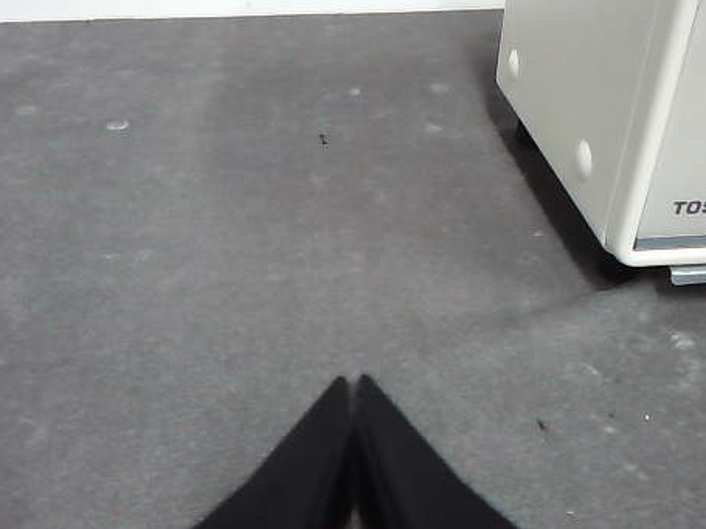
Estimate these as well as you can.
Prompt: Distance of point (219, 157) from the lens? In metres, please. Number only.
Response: 0.454

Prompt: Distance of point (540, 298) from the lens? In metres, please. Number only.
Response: 0.336

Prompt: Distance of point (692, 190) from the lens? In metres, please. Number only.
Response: 0.292

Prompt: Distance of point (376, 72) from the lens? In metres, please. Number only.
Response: 0.576

